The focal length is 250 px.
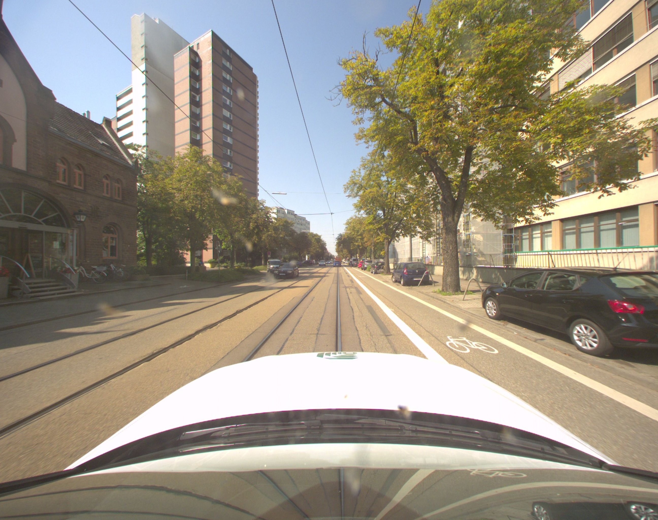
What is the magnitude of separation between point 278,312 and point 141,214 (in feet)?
82.8

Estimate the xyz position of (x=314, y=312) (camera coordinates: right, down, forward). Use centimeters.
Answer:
(-59, 161, 750)

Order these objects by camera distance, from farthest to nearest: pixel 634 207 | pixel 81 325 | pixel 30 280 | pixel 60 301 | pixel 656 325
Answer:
pixel 634 207 > pixel 30 280 > pixel 60 301 > pixel 81 325 > pixel 656 325

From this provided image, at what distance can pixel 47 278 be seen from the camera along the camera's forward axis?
11.1 m

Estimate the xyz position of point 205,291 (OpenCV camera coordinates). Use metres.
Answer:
(-7.57, 1.92, 14.53)

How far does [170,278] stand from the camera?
74.2 ft

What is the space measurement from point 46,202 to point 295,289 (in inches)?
454

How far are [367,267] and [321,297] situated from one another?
25662 mm

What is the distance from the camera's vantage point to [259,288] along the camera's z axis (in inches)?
580

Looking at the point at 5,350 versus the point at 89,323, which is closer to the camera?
the point at 5,350

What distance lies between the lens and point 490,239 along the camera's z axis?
85.6ft

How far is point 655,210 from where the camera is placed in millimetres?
14019

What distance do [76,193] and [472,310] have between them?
68.7 feet

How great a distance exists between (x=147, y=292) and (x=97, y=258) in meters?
5.88

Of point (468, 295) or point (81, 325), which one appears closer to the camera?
point (81, 325)

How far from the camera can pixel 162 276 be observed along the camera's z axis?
23.8m

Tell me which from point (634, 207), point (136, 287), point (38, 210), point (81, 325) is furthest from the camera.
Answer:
point (634, 207)

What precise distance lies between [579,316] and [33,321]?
1309 cm

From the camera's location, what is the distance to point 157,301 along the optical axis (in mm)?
11049

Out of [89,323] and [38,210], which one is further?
[38,210]

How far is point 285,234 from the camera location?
50.4 m

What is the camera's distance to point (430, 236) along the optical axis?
22960 millimetres

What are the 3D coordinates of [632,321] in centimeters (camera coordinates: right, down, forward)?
(453, 93, 372)
